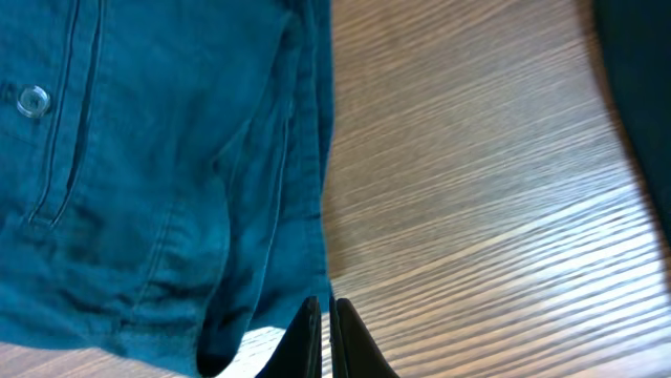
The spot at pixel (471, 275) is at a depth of two hundred thirteen millimetres.
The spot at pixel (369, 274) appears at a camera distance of two hundred eighteen millimetres.
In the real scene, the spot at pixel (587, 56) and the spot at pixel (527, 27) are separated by thirty-seven millimetres, point to point.
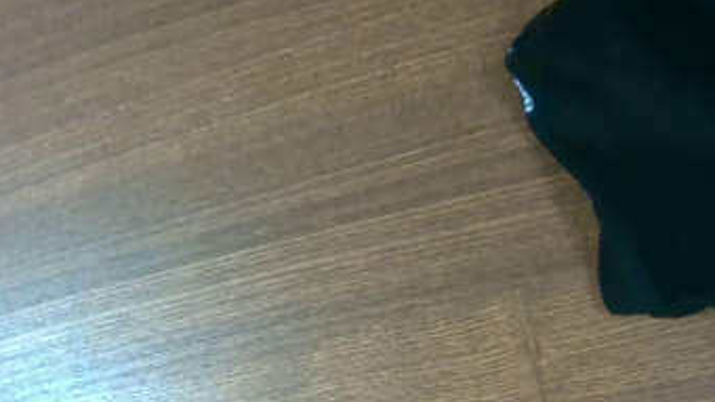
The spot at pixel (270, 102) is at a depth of three hundred thirty-five millimetres.
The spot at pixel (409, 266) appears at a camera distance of two hundred ninety-eight millimetres.
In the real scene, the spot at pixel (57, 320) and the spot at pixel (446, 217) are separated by one hundred ninety-six millimetres, point to point.
